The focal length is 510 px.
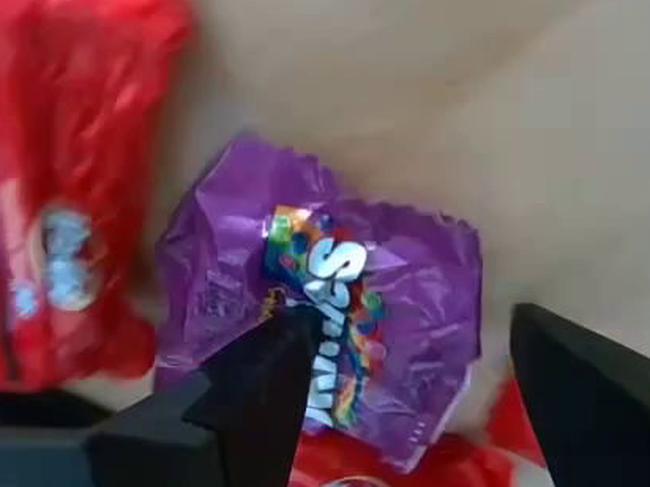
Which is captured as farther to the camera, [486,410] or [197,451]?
[486,410]

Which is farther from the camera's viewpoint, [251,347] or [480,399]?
[480,399]

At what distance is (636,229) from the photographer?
91mm

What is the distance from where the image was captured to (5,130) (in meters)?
0.080

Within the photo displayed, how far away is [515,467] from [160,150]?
0.395 ft

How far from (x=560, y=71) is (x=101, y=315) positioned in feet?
0.301

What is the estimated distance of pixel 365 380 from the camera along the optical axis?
0.342ft

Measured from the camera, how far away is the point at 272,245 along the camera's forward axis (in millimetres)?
94

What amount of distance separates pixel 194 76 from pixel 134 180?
0.81 inches

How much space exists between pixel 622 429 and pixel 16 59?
0.321ft

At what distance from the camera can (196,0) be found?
7.8cm

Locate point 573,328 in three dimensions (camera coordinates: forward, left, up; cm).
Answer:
(8.8, -4.5, -1.5)

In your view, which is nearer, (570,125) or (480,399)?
(570,125)

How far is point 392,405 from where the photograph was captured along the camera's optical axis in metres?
0.106

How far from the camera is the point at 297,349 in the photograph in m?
0.089

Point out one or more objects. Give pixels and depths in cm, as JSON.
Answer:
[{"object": "purple candy packet", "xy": [330, 322], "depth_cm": 10.0}]

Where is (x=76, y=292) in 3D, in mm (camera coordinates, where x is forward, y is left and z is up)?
(95, 44, -9)

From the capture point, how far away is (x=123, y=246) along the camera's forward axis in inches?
3.82
